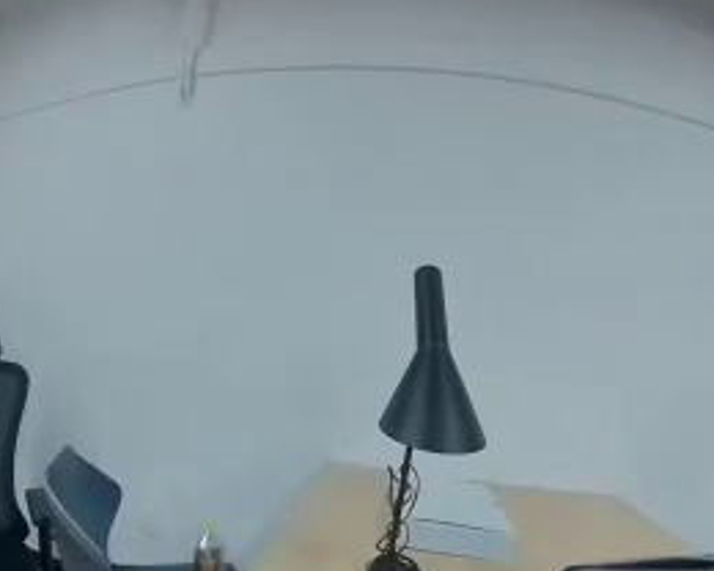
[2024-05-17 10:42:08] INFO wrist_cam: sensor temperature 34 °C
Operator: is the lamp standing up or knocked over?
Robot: it's standing upright.
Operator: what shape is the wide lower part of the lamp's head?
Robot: a cone, flaring out at the bottom
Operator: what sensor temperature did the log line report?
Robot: it reported 34 °c.
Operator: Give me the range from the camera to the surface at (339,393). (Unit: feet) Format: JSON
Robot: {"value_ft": 4.3}
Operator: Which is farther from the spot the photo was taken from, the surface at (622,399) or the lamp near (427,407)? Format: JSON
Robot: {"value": "surface at (622,399)"}
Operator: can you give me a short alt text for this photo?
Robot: a dark desk lamp on a light wooden table in front of a plain pale wall, with chairs off to the left.
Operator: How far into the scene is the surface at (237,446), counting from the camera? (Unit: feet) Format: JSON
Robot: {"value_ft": 4.3}
